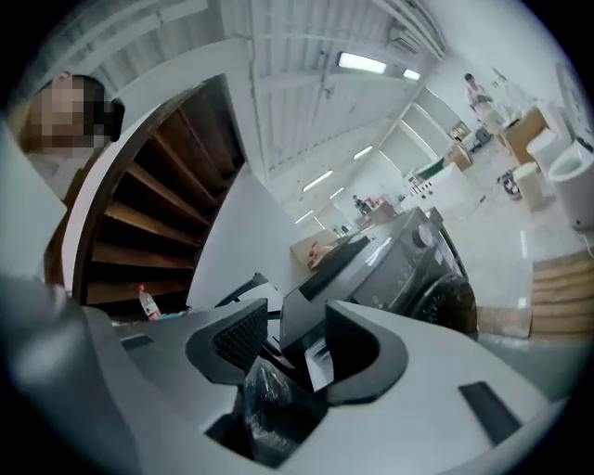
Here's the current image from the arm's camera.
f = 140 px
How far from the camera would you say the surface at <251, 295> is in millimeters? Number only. 1026
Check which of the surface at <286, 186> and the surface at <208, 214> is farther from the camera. surface at <286, 186>
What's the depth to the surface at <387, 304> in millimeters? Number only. 272
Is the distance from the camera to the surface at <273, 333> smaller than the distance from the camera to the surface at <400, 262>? no
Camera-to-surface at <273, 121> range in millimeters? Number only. 1646
